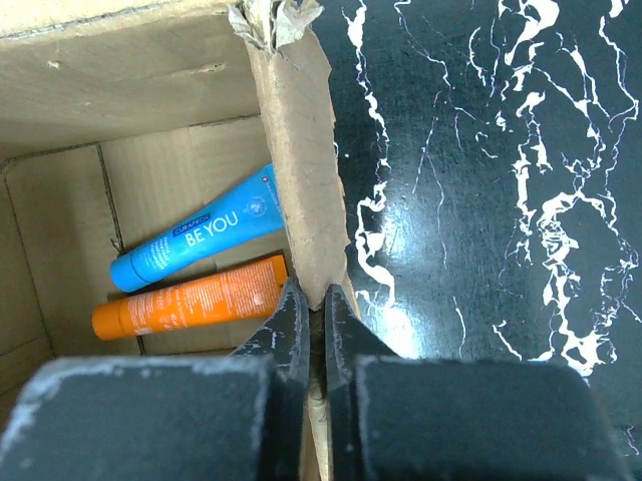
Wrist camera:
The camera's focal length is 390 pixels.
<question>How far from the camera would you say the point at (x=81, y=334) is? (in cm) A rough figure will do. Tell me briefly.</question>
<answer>Maybe 32 centimeters.</answer>
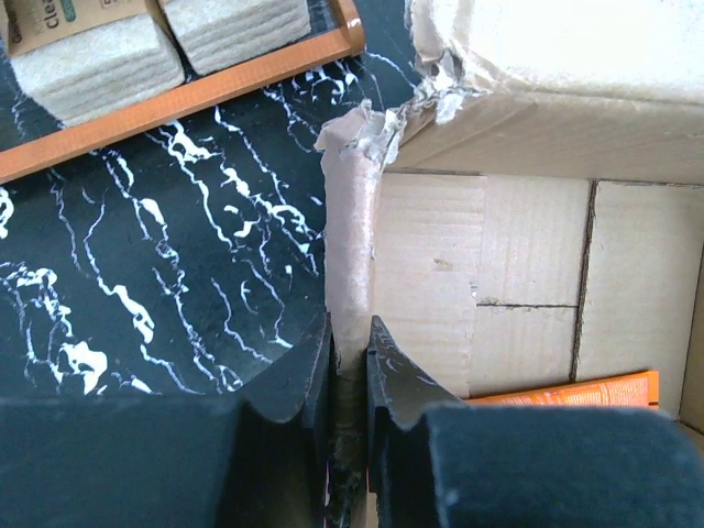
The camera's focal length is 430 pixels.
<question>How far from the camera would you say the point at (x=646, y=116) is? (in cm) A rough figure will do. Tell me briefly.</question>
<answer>Maybe 11 centimeters.</answer>
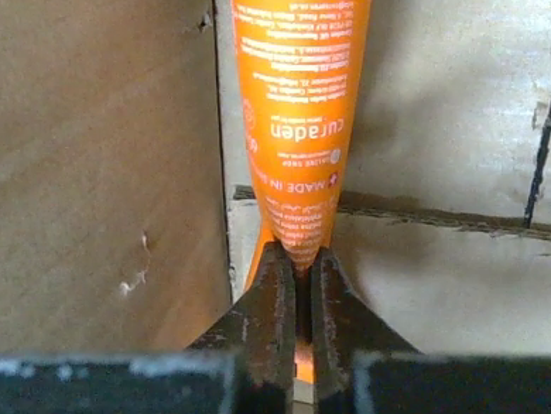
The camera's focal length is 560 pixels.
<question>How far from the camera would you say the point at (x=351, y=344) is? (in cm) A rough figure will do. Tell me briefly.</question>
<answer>Maybe 8 centimeters.</answer>
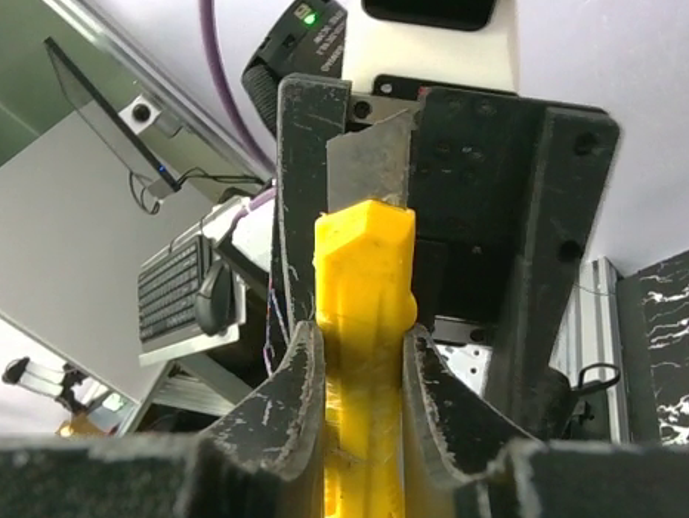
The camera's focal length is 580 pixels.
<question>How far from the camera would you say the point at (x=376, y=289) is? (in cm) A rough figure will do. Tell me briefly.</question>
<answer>Maybe 13 centimeters.</answer>
